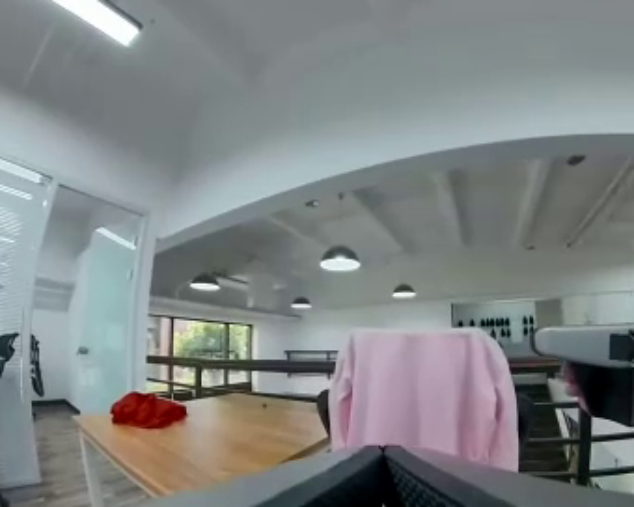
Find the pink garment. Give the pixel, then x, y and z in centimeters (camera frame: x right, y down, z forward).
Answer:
(426, 392), at (19.6, 25.5, 44.7)

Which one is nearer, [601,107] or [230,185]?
[601,107]

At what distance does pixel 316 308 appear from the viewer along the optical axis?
25.109 ft

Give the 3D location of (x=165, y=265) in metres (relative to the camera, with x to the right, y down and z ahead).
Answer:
(-3.217, 0.171, 5.863)

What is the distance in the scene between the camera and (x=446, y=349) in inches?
18.36

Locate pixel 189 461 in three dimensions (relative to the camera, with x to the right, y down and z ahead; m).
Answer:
(-0.404, 0.577, 0.673)

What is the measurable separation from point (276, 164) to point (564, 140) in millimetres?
1998

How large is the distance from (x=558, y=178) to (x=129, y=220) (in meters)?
6.012

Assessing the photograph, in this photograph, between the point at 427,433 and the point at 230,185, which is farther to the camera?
the point at 230,185

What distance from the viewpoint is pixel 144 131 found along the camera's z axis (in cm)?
299.3

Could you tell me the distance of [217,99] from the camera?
3.108 metres

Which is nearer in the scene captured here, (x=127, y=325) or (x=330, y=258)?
(x=127, y=325)

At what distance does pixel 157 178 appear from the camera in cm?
308.4

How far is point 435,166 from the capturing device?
170.1 cm

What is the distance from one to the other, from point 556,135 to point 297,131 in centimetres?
184.7

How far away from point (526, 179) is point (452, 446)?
207.23 inches

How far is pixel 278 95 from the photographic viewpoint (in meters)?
2.648

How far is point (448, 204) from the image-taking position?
5.070m
